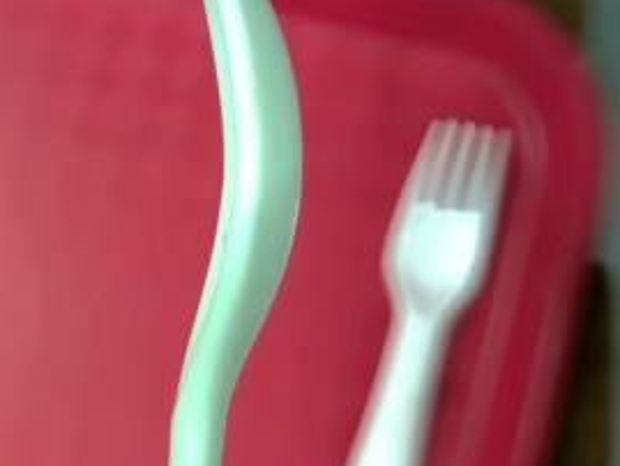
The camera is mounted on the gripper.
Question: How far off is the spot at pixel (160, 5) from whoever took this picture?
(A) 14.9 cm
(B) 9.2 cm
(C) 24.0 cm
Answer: C

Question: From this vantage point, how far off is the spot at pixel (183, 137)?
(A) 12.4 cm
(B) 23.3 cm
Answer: B

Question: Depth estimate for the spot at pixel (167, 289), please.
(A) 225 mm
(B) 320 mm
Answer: A

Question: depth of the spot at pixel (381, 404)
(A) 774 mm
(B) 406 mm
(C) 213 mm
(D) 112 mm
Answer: C

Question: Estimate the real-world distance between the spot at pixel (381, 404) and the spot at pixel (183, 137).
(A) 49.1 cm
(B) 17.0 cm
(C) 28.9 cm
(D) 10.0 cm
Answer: D

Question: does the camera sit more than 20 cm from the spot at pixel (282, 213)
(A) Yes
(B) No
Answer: B

